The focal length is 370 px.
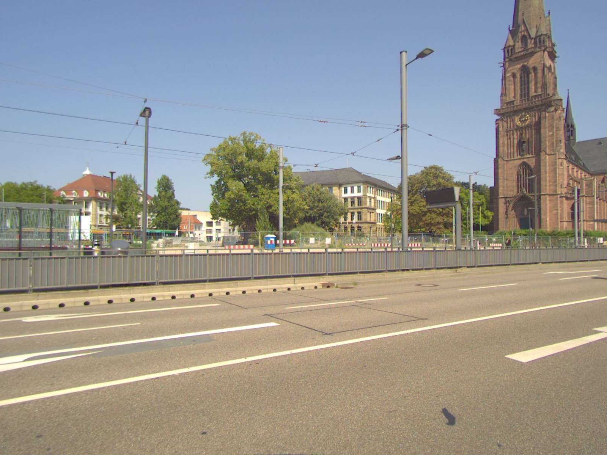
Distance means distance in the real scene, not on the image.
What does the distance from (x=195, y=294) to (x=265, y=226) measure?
150 feet

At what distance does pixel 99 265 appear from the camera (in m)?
9.30

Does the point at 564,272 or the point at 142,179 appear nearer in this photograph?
the point at 142,179

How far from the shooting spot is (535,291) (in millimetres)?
9924

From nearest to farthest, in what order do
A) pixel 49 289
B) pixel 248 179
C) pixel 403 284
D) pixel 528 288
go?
pixel 49 289, pixel 528 288, pixel 403 284, pixel 248 179

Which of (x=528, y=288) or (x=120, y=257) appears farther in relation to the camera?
(x=528, y=288)

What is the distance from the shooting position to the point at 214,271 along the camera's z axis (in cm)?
1096

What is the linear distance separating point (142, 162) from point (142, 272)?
2875mm

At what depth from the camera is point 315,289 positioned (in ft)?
36.3

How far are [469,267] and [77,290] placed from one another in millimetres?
15541

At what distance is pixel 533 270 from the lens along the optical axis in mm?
16779

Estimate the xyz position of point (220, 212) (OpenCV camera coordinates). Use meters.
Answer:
(-15.04, -2.58, 67.35)

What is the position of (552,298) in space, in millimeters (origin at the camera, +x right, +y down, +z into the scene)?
(5600, 1549, 8596)

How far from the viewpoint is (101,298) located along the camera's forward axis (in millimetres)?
8808

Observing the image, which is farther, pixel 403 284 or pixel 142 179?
pixel 403 284

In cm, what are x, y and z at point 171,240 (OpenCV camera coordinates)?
(-2709, 257, 7538)

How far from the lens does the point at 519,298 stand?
28.9ft

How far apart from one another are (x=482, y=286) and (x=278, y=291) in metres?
6.02

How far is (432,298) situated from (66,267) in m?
8.88

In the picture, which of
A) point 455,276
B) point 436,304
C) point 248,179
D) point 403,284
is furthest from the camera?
point 248,179

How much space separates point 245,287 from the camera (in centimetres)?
1088

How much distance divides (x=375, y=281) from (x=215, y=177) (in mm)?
60824

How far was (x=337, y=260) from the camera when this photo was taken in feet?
44.0
